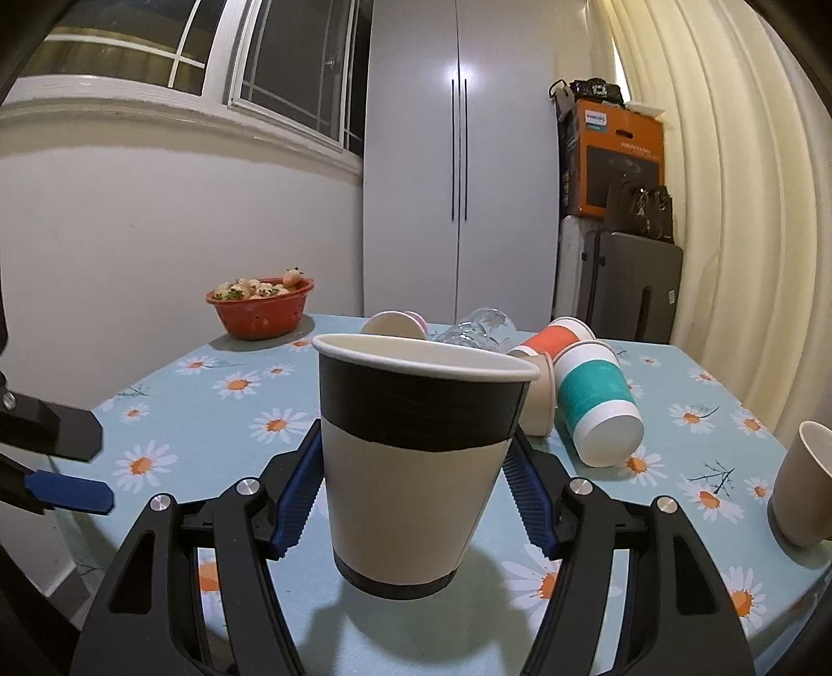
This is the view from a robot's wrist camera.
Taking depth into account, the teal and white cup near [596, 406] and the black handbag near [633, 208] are 1142 millimetres apart.
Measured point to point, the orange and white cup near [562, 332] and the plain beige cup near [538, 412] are 129 millimetres apart.
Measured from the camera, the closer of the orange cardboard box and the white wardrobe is the orange cardboard box.
